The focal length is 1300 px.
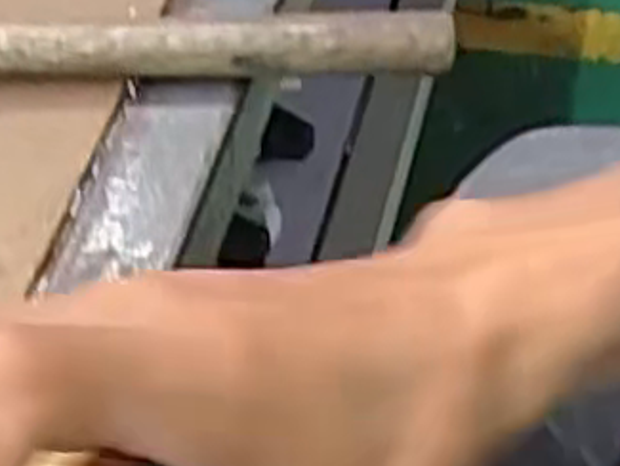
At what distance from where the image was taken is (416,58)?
0.463 meters

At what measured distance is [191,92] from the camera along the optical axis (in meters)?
0.471

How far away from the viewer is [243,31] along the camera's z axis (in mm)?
463

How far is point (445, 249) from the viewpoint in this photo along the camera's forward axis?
28.7 centimetres

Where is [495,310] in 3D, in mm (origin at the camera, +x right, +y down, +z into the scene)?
(38, 16, 273)

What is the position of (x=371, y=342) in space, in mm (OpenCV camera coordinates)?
(12, 21, 255)

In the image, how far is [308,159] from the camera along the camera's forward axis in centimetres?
100.6

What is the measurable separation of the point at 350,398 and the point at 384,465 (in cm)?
1.5

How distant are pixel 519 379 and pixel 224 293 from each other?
6.7 centimetres

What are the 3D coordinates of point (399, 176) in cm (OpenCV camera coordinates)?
(6.7, -4.2, 98.6)

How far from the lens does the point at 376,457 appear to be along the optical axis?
0.248m

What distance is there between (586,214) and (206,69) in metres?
0.205

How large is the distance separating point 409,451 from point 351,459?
13mm

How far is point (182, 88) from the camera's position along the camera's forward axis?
472 millimetres

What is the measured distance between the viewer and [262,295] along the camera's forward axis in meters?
0.253

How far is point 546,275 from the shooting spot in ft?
0.914
